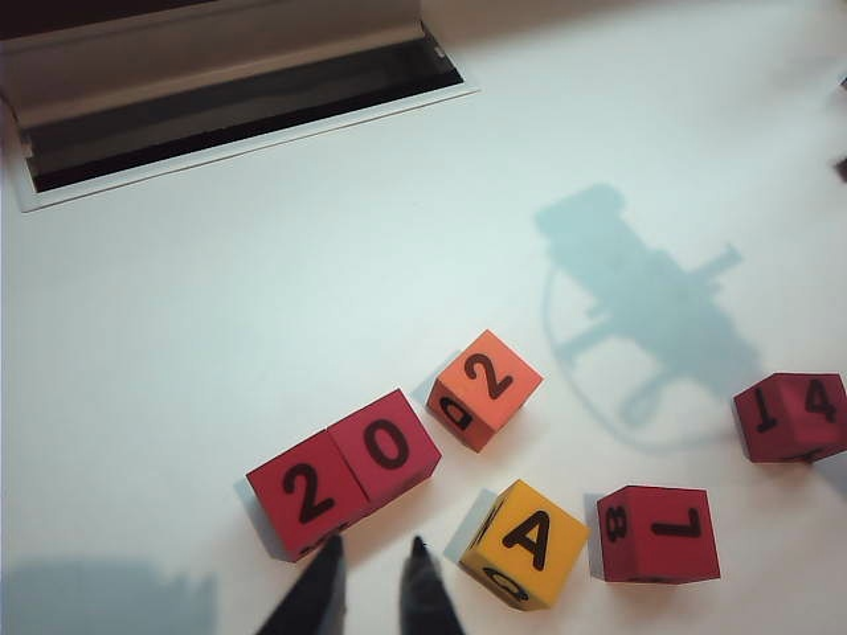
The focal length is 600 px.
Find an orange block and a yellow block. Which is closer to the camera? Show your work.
Orange block: at (486, 385), depth ≈ 38.2 cm
Yellow block: at (526, 541), depth ≈ 34.2 cm
Compare the depths: 34.2 < 38.2
Closer to the camera: yellow block
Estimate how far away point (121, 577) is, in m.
0.349
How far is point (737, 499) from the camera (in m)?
0.425
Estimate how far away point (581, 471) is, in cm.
41.8
